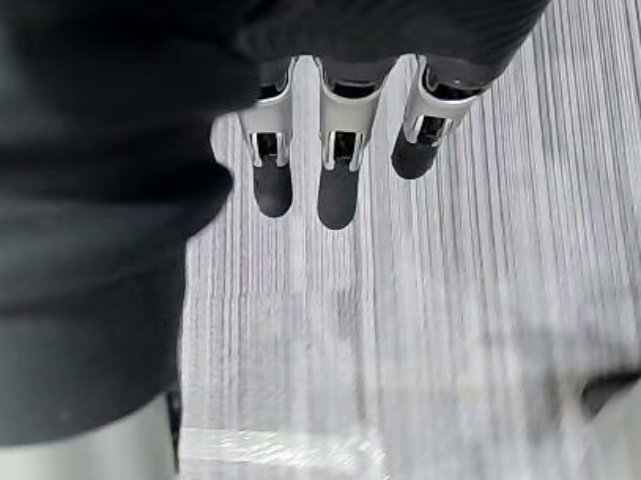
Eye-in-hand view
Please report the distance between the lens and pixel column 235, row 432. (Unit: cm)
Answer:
65.0 cm
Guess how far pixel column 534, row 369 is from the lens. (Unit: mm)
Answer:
532 mm
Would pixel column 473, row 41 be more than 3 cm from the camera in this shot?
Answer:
yes
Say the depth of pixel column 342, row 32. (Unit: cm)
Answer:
7.3 cm
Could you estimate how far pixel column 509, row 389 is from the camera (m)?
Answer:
0.537 m
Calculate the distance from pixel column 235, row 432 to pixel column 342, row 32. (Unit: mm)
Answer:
659 mm
